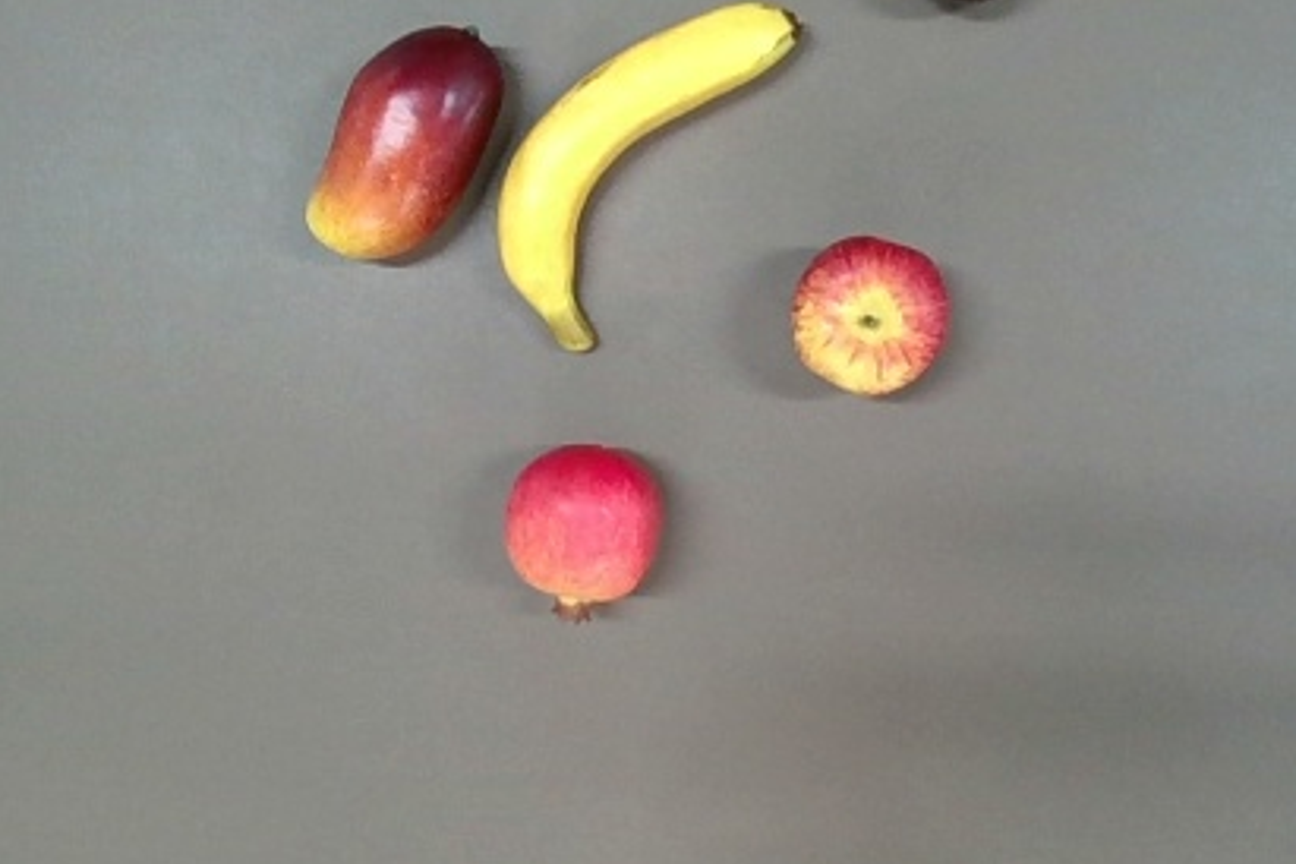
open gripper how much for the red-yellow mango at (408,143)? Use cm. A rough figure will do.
roughly 7 cm
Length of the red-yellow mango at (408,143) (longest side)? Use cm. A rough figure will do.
roughly 12 cm
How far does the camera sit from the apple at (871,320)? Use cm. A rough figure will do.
roughly 56 cm
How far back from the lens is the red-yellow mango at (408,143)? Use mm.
roughly 563 mm
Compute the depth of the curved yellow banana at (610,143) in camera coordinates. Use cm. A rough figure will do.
roughly 58 cm
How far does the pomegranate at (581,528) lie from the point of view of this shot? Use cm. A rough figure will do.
roughly 58 cm
